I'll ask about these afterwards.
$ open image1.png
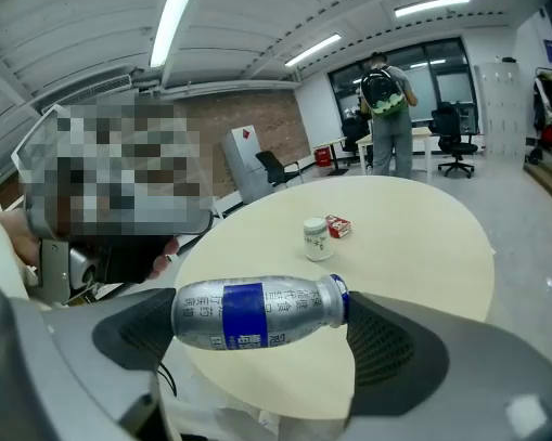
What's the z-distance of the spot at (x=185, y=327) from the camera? 0.06 metres.
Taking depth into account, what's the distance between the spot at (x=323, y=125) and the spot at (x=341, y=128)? 0.58 metres.
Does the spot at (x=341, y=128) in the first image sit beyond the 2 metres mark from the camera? Yes.
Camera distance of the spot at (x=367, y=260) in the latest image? 0.35 metres.
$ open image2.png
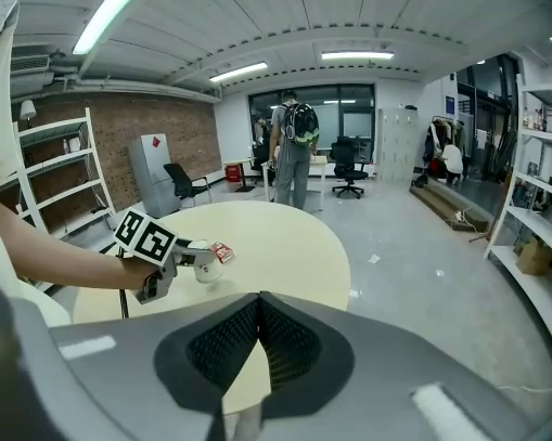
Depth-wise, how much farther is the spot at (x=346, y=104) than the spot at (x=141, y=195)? 1.22 metres.
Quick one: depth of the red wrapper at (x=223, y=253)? 0.49 metres.
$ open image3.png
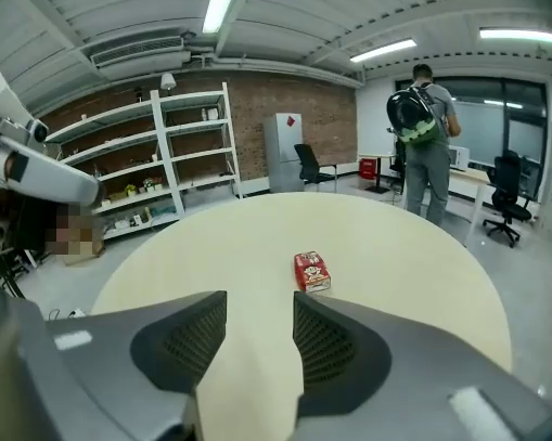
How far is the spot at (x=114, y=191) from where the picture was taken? 1.96 metres.
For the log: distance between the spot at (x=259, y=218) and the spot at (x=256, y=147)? 2.88 metres.
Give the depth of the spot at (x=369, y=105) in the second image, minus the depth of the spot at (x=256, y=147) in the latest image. 0.48 metres.
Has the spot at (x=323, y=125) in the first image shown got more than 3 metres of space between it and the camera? Yes.
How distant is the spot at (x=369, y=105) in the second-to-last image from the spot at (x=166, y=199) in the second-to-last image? 5.38 metres.
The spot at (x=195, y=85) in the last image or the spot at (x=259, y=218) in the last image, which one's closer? The spot at (x=259, y=218) in the last image.
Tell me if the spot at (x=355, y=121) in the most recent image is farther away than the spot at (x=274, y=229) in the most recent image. Yes.
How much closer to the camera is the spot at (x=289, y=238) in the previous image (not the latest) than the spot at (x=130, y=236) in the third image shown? 1.41 metres.
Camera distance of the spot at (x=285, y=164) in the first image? 4.43 metres.
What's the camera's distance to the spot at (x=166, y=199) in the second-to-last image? 2.64 metres.
